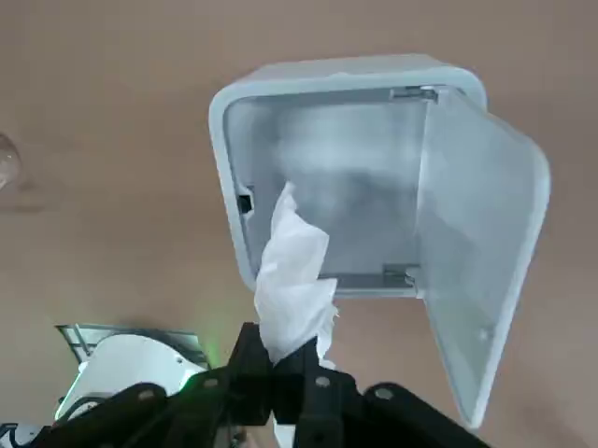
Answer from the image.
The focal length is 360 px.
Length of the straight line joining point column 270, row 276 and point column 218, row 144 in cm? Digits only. 9.6
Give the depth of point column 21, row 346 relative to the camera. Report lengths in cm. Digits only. 52.9
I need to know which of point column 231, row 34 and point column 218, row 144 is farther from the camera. point column 231, row 34
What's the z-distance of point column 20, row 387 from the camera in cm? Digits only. 58.7
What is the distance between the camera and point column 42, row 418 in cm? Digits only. 63.6
